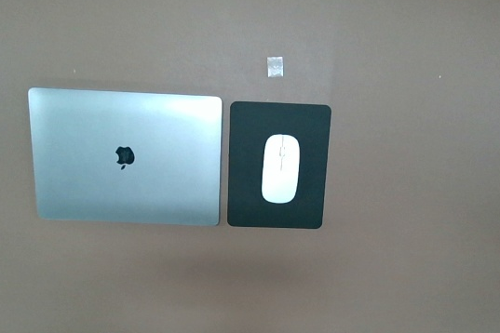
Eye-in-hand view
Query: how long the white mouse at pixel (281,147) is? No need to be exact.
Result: 4 in.
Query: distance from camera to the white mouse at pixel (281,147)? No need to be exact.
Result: 23 in.
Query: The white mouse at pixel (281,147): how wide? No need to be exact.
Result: 2 in.
